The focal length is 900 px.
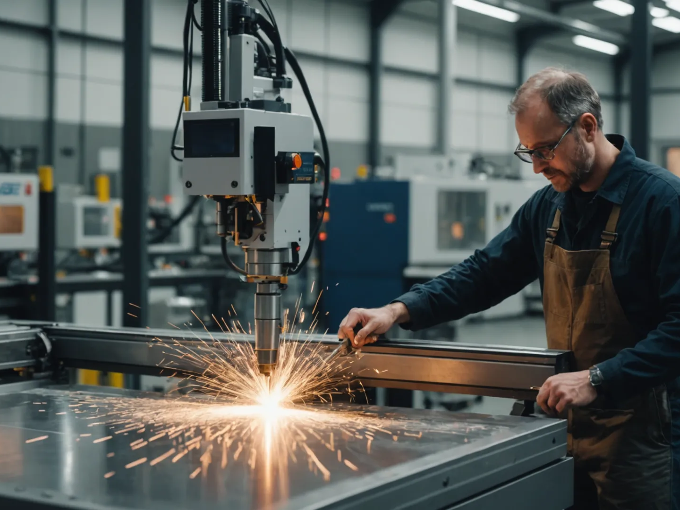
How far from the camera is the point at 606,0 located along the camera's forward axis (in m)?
13.9

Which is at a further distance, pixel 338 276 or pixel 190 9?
pixel 338 276

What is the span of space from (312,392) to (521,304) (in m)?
6.77

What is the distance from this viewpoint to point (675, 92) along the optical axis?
55.2 ft

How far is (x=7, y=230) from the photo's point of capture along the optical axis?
200 inches

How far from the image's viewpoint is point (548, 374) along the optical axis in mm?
1746

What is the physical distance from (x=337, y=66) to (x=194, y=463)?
11793 millimetres

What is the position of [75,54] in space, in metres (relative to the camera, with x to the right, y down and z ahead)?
(-2.87, -2.19, 9.73)

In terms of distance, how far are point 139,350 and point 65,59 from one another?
8257 millimetres

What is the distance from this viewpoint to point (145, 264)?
4.22 m

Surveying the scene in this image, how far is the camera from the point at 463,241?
625 centimetres

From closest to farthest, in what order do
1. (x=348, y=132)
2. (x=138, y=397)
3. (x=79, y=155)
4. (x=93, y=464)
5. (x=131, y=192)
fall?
(x=93, y=464) → (x=138, y=397) → (x=131, y=192) → (x=79, y=155) → (x=348, y=132)

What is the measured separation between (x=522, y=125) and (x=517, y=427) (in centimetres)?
67

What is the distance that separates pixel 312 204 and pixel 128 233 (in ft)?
6.81

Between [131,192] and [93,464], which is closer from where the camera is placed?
[93,464]

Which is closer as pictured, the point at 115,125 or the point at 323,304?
the point at 323,304

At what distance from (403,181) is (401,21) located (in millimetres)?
8345

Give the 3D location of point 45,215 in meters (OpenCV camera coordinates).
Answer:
(-1.44, -0.19, 4.37)

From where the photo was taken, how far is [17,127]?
9187mm

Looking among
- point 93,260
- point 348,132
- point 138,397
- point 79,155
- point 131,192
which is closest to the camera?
point 138,397

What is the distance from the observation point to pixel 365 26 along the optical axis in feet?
43.2

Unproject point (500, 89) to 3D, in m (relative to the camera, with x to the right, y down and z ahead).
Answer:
(2.74, -2.84, 15.49)

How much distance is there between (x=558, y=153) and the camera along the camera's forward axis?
1.88 metres
